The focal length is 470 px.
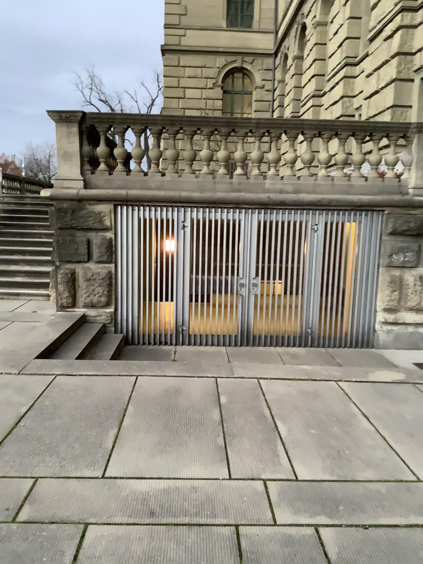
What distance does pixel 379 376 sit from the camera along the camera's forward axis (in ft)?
14.8

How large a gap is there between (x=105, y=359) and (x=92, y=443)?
1808 mm

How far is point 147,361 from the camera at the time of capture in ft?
16.1

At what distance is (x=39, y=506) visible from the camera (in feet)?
7.94

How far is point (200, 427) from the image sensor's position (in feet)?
11.1

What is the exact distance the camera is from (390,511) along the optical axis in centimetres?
249

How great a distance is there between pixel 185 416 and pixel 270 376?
121 centimetres

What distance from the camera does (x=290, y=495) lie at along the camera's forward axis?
2590 millimetres

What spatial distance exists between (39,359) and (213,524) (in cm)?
296

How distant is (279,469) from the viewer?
286 centimetres

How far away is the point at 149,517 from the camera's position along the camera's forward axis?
2375mm

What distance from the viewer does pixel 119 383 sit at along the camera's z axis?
419cm

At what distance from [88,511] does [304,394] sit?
2201mm

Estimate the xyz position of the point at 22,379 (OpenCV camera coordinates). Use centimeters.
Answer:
(-168, 92, 418)

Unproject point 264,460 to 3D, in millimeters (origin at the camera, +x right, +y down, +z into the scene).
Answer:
(339, 1165, 2955)

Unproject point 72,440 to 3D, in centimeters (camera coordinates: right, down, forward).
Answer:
(-91, 109, 310)
